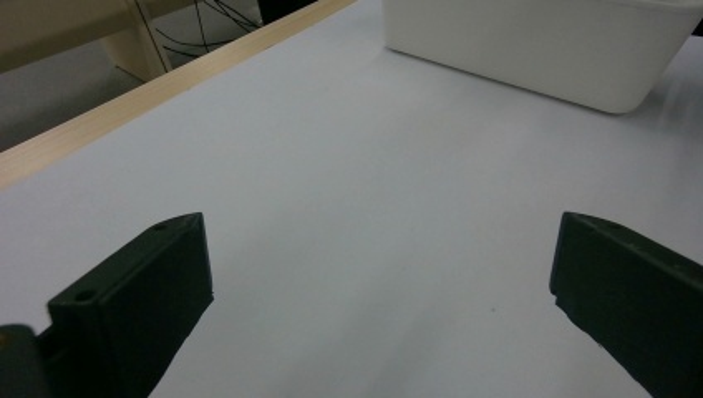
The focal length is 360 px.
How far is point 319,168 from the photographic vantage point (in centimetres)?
29.3

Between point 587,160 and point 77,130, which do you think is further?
point 77,130

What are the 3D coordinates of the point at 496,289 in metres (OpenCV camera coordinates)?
(0.087, 0.054, 0.215)

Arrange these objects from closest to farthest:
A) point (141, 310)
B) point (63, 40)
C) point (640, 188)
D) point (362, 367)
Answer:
point (141, 310) → point (362, 367) → point (640, 188) → point (63, 40)

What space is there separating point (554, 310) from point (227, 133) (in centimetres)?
28.9

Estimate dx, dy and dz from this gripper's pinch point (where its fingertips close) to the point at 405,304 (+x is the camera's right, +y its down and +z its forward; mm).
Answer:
(22, 54, 96)

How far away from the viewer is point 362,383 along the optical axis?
0.594 feet

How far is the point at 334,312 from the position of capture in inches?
8.18

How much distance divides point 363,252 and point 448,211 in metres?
0.070

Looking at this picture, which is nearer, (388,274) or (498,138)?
(388,274)

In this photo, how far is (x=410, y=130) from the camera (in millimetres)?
323

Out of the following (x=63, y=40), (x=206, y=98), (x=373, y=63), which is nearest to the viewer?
(x=206, y=98)

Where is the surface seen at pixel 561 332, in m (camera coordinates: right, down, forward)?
(0.115, 0.073, 0.196)

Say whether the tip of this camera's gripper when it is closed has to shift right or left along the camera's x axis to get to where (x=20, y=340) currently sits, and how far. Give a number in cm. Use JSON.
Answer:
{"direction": "left", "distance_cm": 5.7}

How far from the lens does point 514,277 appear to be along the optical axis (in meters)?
0.219

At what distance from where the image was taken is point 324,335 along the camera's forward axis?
0.198m

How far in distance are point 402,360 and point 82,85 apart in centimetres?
217.2

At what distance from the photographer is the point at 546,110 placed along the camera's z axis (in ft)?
1.106

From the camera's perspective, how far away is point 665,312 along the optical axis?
69 millimetres

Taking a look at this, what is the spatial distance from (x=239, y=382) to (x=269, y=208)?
0.393ft

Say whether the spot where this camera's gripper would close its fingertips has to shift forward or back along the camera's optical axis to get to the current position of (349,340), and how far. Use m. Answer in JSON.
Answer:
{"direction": "forward", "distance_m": 0.082}

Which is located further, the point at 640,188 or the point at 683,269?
the point at 640,188

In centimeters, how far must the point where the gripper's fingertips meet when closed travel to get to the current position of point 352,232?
13.5

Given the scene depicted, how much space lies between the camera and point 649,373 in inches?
2.90

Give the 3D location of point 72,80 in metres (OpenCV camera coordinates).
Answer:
(-1.405, -0.599, 1.794)

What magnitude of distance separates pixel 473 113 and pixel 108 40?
198.7 centimetres

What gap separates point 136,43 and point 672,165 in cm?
182.4
